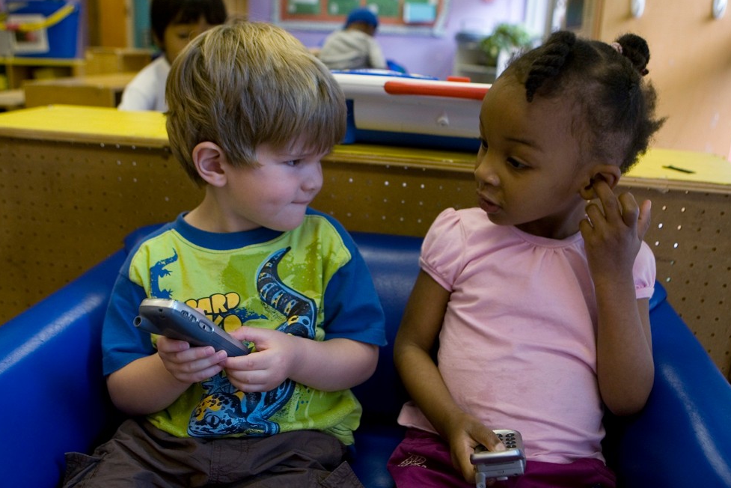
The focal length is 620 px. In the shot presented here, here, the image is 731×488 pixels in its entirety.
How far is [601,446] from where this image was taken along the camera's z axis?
991 mm

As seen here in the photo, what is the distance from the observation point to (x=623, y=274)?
86cm

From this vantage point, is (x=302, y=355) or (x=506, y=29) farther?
(x=506, y=29)

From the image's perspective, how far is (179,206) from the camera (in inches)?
53.3

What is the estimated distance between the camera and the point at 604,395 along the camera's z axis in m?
0.92

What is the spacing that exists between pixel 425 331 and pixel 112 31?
7.31m

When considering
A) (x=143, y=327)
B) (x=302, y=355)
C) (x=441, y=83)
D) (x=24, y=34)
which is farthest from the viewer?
(x=24, y=34)

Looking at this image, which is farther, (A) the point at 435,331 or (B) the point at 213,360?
(A) the point at 435,331

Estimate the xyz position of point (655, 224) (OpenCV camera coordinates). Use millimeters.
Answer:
(548, -38, 1200)

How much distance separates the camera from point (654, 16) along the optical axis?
2.55 m

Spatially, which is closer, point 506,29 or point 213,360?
point 213,360

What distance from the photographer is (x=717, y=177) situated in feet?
3.92

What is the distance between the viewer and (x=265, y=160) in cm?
88

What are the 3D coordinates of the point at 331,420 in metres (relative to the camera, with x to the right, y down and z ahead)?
(-0.05, 0.27, 0.97)

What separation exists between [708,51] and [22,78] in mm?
4710

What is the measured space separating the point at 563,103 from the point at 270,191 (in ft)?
1.36

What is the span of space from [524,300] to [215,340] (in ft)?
1.51

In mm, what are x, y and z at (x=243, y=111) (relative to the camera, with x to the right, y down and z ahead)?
(-169, -182, 853)

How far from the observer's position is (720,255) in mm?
1205

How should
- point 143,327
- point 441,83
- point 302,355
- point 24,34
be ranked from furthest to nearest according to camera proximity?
point 24,34 → point 441,83 → point 302,355 → point 143,327

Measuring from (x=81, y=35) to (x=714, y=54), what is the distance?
216 inches

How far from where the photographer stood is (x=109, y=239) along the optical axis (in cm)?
143

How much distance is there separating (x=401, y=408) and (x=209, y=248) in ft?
1.54
